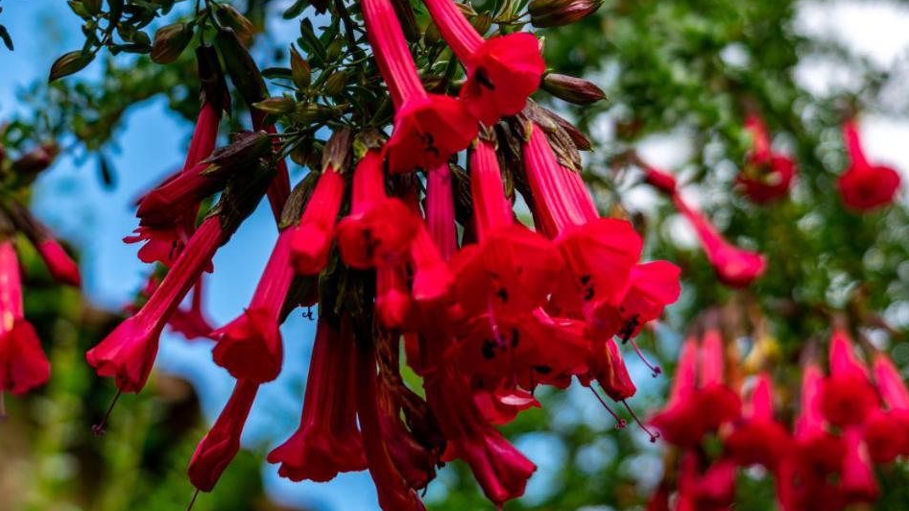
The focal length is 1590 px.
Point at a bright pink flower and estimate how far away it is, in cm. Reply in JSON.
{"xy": [580, 234], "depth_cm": 49.6}
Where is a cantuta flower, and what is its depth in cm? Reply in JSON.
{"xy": [409, 95], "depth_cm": 48.9}
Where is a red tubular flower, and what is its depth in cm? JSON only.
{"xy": [383, 462], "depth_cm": 51.5}
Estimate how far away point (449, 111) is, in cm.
47.2
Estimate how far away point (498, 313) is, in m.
0.47
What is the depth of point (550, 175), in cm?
52.4
